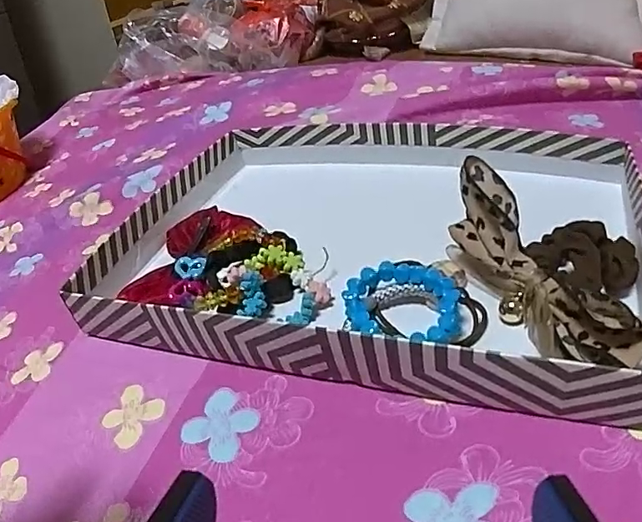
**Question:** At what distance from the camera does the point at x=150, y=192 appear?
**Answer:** 46.5cm

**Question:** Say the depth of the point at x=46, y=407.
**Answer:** 26.2cm

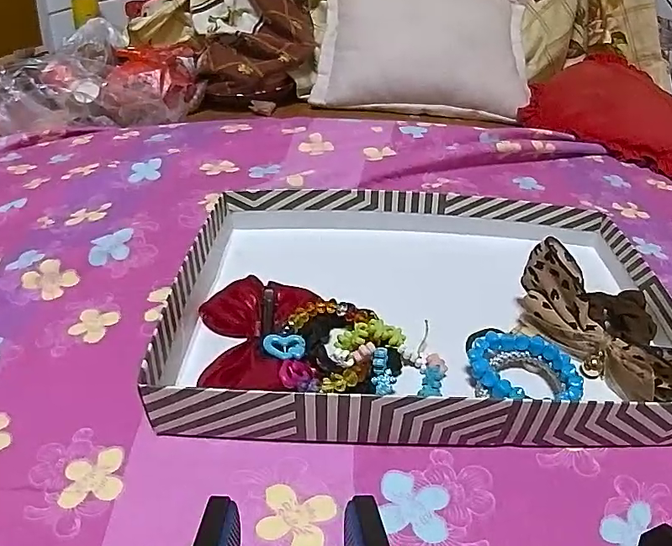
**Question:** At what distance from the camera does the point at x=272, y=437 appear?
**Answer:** 24.6cm

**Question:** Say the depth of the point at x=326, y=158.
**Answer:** 57.4cm

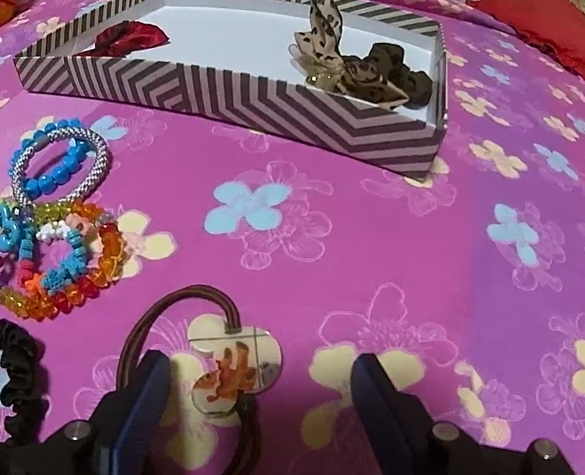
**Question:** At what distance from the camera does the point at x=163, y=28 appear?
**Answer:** 31.6cm

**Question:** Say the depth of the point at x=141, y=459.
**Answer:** 7.3cm

